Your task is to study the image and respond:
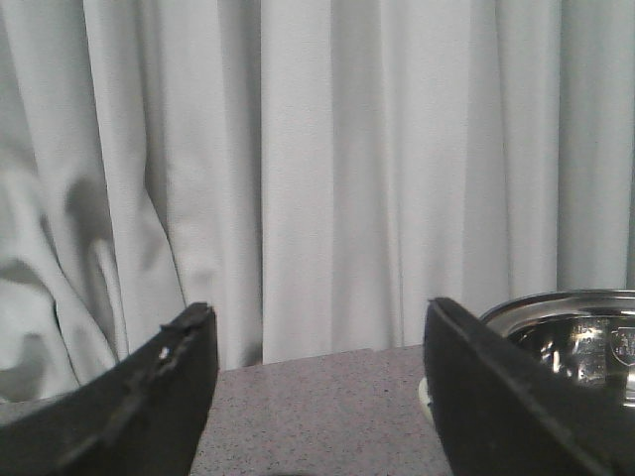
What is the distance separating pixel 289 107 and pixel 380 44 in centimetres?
14.4

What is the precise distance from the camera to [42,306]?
21.50 inches

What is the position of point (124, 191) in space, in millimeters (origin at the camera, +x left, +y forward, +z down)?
(206, 523, -28)

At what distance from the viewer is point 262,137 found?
0.561m

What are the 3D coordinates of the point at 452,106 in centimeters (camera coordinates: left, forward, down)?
(-16.0, 58.2, -13.2)

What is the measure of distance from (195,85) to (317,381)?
35.6 cm

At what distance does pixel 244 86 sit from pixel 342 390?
35.1cm

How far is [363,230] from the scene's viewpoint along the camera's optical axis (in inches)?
23.81

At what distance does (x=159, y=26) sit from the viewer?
54.4 cm

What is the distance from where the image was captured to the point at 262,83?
553mm

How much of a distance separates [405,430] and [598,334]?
18.8 cm

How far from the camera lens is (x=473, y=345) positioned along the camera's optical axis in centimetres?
8.6

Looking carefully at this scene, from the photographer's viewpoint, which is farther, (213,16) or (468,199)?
(468,199)

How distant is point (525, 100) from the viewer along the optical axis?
0.627 m

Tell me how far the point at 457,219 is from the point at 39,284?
1.616ft

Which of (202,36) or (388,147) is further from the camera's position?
(388,147)

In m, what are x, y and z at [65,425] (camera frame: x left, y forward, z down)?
(0.033, 0.065, 0.028)

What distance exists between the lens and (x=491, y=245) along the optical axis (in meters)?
0.626

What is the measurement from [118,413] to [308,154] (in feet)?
1.636

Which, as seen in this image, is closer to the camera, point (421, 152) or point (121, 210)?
point (121, 210)

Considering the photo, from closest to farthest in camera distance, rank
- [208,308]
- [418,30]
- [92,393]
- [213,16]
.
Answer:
[92,393] → [208,308] → [213,16] → [418,30]

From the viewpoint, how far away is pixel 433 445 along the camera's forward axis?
432 mm

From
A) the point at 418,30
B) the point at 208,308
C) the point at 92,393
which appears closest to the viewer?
the point at 92,393
